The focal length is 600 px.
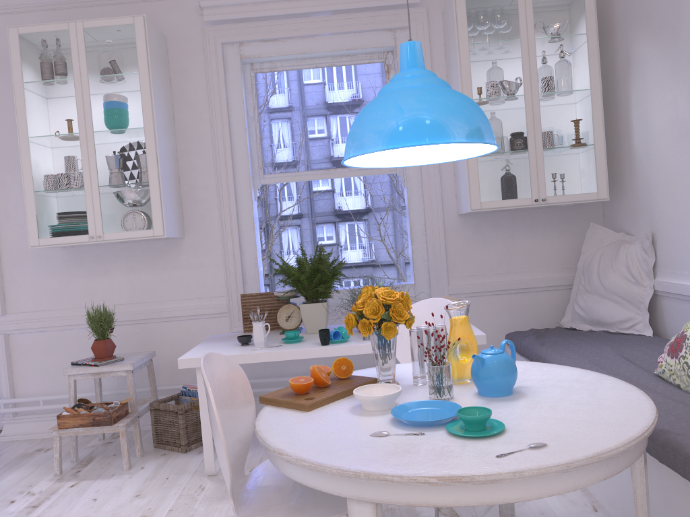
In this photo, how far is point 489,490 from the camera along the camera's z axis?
4.13 ft

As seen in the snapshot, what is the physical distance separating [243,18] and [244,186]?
1.09 meters

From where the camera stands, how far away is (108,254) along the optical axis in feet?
12.9

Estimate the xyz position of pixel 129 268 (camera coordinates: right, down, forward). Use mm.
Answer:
(-1423, 64, 3938)

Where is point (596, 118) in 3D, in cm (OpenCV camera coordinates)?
(146, -82, 348)

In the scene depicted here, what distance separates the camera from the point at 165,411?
137 inches

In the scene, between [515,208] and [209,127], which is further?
[209,127]

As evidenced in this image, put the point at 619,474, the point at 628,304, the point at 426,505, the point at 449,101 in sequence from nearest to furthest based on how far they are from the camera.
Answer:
1. the point at 426,505
2. the point at 449,101
3. the point at 619,474
4. the point at 628,304

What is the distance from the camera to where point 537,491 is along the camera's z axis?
50.0 inches

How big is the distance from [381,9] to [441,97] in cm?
221

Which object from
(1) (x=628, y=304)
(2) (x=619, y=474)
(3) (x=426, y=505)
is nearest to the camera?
(3) (x=426, y=505)

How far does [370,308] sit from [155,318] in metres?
2.37

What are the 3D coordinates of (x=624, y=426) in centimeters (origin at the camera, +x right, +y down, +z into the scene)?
(68, 41, 145)

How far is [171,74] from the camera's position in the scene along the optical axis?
153 inches

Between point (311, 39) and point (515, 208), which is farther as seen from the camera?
point (311, 39)

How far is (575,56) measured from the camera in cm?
347

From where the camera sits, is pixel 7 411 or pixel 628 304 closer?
pixel 628 304

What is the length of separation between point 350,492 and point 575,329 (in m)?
2.64

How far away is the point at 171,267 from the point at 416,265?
63.5 inches

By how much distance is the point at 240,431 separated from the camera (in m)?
1.84

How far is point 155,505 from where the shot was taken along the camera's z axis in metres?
2.71

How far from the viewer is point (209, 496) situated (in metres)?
2.77

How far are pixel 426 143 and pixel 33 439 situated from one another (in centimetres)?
342
